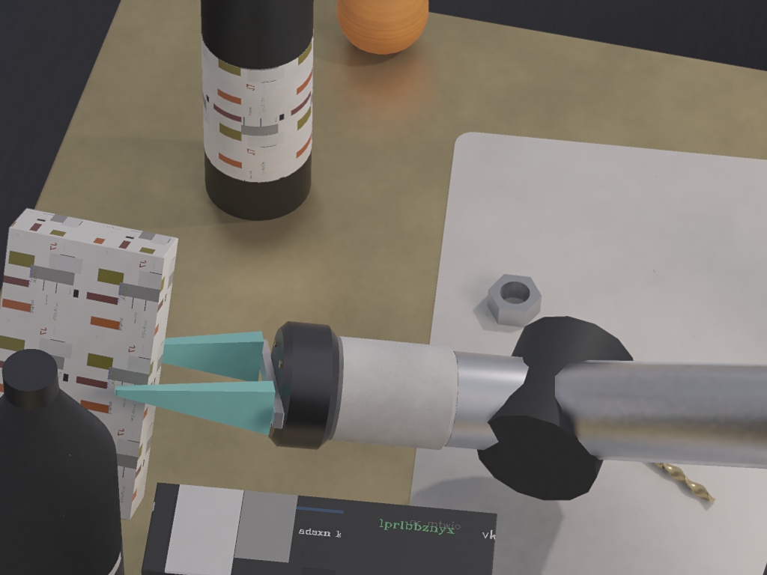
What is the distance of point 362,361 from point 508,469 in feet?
0.395

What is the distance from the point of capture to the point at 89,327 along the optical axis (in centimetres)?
181.6

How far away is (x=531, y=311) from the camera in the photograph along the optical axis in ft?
6.748

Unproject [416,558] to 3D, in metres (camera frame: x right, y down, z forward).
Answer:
(0.017, 0.141, 1.562)

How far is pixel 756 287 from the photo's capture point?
209.2 cm

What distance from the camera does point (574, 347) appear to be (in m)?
1.879

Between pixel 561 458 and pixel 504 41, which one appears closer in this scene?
pixel 561 458

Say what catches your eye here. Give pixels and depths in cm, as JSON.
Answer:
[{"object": "box", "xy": [93, 321], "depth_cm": 181.4}]

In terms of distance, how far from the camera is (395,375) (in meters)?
1.848

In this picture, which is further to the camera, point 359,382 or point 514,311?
point 514,311

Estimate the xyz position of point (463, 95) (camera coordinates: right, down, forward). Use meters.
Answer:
(0.059, -0.142, 2.210)

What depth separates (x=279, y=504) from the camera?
5.194ft

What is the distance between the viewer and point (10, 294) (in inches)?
71.52

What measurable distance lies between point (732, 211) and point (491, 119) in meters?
0.192

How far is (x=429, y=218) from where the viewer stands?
2.128m

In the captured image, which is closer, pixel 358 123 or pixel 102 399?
pixel 102 399

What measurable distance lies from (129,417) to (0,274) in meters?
1.228

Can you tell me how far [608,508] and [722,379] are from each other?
0.783 feet
